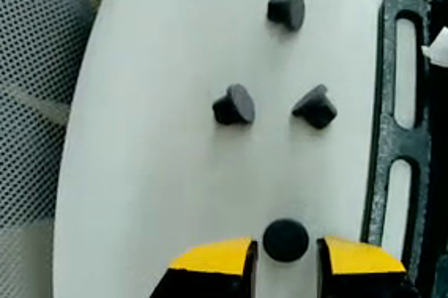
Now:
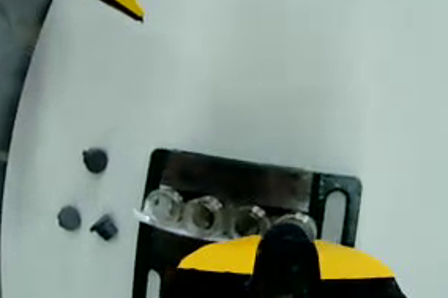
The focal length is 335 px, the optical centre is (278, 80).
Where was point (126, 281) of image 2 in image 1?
[347, 195]
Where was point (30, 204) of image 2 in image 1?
[135, 105]
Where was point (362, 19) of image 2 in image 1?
out of view
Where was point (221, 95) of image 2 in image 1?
out of view
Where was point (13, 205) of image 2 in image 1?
[93, 115]
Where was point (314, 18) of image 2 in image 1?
out of view
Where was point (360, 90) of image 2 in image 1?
out of view
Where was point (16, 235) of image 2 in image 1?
[96, 166]
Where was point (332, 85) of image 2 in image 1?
out of view
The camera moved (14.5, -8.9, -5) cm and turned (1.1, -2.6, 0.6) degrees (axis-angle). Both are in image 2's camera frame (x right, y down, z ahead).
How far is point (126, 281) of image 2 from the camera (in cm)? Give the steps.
In image 1: (347, 195)
Lens distortion: too large to triangulate
Depth by eye ≈ 18.9 cm
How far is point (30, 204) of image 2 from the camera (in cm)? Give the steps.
In image 1: (135, 105)
Lens distortion: too large to triangulate
Depth by eye ≈ 21.3 cm
